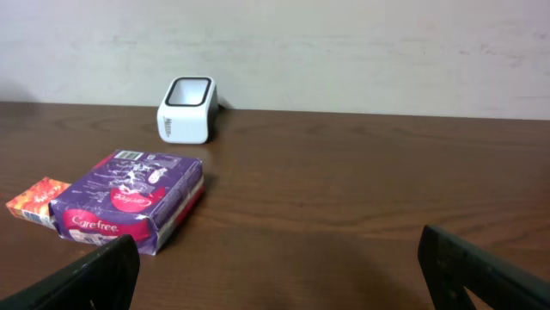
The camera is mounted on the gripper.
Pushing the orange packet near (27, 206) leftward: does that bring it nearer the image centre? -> no
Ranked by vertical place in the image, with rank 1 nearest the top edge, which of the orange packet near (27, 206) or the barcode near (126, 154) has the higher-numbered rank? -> the orange packet
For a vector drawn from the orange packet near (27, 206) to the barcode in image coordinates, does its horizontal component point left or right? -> right
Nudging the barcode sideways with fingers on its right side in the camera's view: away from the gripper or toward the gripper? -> away from the gripper
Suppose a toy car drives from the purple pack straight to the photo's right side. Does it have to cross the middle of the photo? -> yes
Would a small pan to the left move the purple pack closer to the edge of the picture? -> no
